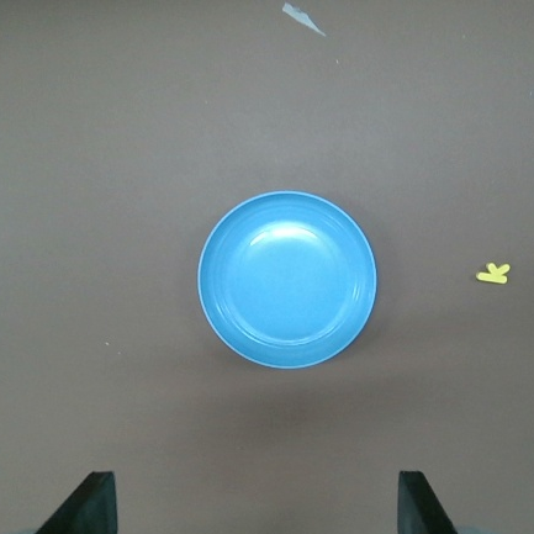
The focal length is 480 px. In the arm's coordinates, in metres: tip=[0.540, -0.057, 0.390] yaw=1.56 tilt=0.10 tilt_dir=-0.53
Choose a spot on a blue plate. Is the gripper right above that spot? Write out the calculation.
Blue plate: pixel (287, 279)
Spot straight below the gripper: (295, 297)
Gap right in the picture ≈ -0.008 m
Gap up in the picture ≈ 0.021 m
Picture right, in the arm's axes = (cos(yaw), sin(yaw)) = (cos(1.56), sin(1.56)) = (0.011, 1.000)
Picture up, in the arm's axes = (-sin(yaw), cos(yaw)) = (-1.000, 0.011)
Move = gap right × picture right + gap up × picture up = -0.008 × (0.011, 1.000) + 0.021 × (-1.000, 0.011) = (-0.021, -0.008) m
Target = tip + move = (0.540, -0.057) + (-0.021, -0.008) = (0.519, -0.065) m
Length of the move = √((-0.021)² + (-0.008)²) = 0.022 m
Lined up (within 0.02 m)? 0.022 ≥ 0.02, so no
